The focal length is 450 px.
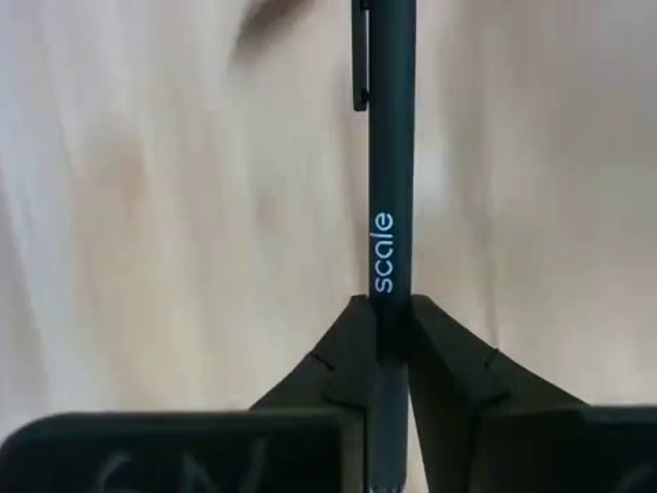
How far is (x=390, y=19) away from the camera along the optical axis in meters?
0.08

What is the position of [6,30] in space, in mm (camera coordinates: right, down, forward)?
(-138, -92, 198)

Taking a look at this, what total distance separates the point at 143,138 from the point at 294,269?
0.08m

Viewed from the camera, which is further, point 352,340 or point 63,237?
point 63,237

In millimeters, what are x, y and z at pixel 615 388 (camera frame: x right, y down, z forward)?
(89, 44, 131)

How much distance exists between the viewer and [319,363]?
7.1 centimetres

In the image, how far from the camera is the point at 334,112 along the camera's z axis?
15.1 cm

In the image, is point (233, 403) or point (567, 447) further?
point (233, 403)

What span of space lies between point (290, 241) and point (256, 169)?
29mm

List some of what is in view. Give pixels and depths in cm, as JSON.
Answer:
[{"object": "black pen", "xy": [386, 163], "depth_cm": 9.0}]

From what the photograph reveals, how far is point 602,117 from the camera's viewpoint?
0.12 metres

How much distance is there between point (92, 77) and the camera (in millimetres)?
186

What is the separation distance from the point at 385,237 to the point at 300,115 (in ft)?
0.26

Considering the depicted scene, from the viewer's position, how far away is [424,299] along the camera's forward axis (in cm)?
10.2

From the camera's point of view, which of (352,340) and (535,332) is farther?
(535,332)

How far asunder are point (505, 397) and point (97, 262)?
7.42 inches

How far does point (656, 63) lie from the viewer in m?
0.12

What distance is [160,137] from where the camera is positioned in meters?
0.18
